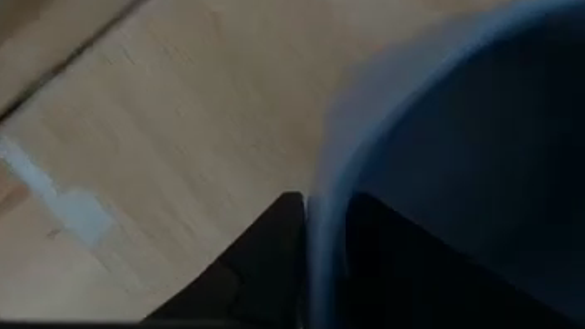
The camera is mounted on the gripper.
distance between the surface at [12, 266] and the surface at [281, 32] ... 15 cm
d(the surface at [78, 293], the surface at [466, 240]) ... 16 cm
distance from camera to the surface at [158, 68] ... 16 cm
